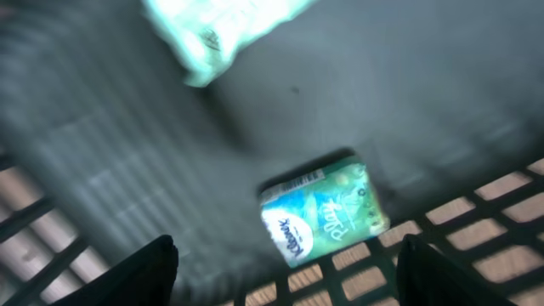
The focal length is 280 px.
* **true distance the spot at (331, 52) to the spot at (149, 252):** 14.1 centimeters
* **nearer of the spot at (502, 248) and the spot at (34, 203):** the spot at (502, 248)
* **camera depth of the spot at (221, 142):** 17.7 centimeters
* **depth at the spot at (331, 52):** 16.4 centimeters
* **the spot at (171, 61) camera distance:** 16.2 centimeters
